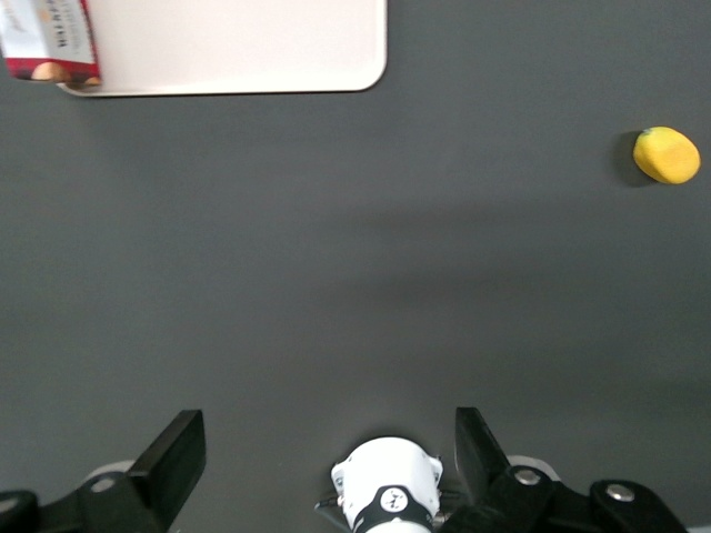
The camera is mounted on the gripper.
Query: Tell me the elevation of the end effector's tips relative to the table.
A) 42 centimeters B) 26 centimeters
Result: A
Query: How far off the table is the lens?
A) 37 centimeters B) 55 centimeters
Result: B
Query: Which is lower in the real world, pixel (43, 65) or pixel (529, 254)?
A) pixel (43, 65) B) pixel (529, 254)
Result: B
